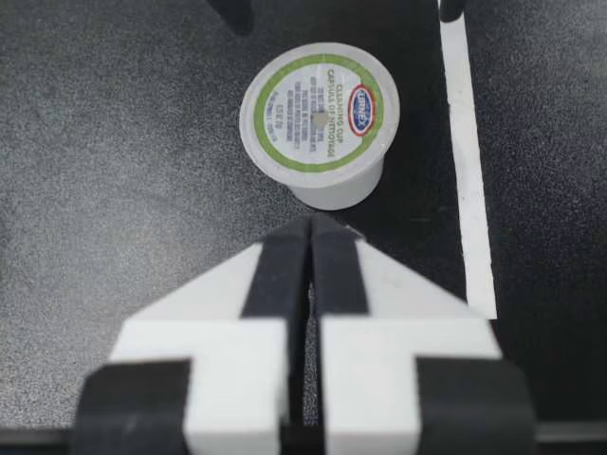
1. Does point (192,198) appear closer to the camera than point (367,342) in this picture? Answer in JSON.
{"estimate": false}
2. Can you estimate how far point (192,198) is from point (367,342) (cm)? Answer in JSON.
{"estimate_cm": 17.5}
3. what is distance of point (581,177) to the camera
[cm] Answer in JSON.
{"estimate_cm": 20.9}
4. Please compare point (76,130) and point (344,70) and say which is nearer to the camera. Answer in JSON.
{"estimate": "point (344,70)"}
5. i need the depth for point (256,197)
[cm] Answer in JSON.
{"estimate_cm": 22.8}
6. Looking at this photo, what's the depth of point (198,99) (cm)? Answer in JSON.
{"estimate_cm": 24.6}
